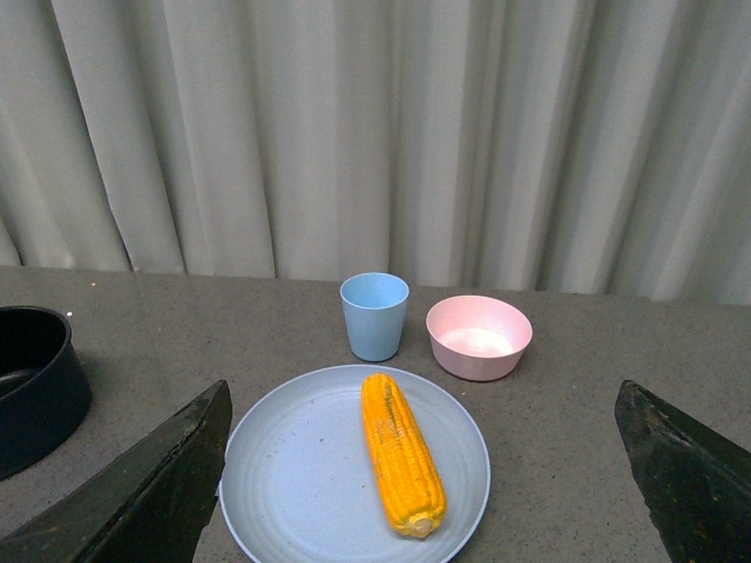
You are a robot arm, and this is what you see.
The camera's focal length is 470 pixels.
the corn physical width	4.7 centimeters
